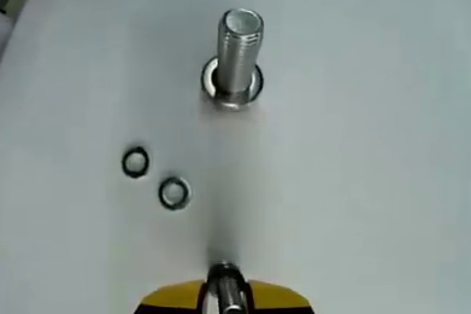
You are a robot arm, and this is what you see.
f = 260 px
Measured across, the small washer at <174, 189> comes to 1.9 cm.
